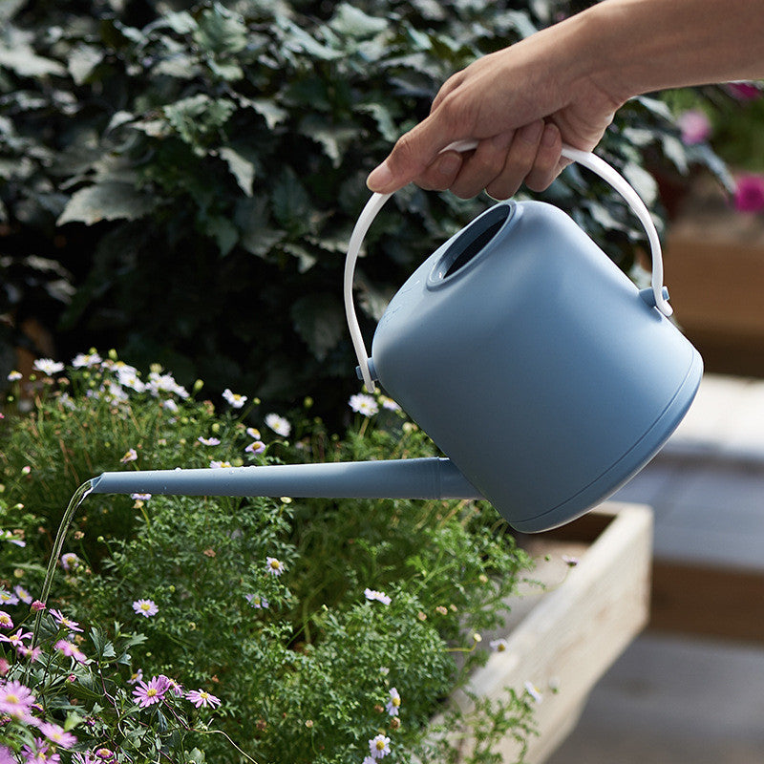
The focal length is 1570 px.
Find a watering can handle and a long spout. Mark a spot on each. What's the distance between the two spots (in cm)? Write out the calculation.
Watering can handle: at (470, 146), depth ≈ 92.6 cm
Long spout: at (304, 480), depth ≈ 88.5 cm
Difference in the image plane ≈ 21.6 cm
Depth difference = 92.6 - 88.5 = 4.1 cm
Total distance = √(difference in the image plane² + depth difference²) = √(21.6² + 4.1²) = 22.0 cm
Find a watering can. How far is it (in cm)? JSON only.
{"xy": [502, 371], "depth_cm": 86.4}
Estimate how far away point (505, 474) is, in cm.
88.2
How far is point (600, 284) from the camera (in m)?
0.884
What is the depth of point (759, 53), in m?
0.857
